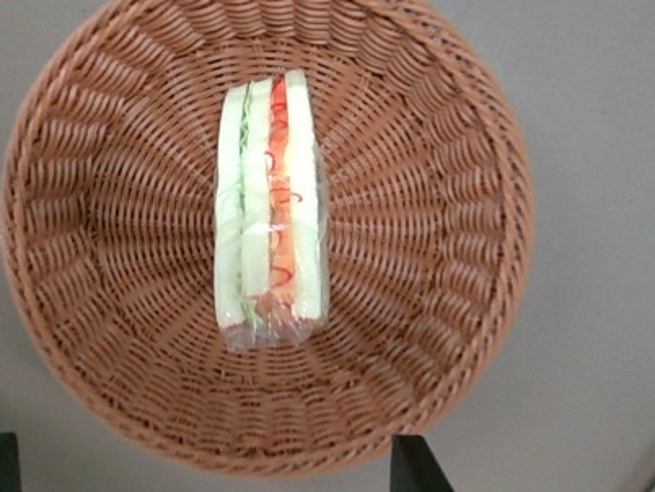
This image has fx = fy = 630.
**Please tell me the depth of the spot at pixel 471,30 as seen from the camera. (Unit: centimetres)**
38.5

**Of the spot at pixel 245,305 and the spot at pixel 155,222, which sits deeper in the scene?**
spot at pixel 155,222

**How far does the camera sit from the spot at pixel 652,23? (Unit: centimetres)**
39.1

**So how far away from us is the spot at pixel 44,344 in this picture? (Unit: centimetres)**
34.7

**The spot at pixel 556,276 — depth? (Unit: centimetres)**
41.7

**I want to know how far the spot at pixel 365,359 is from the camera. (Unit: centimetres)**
40.4

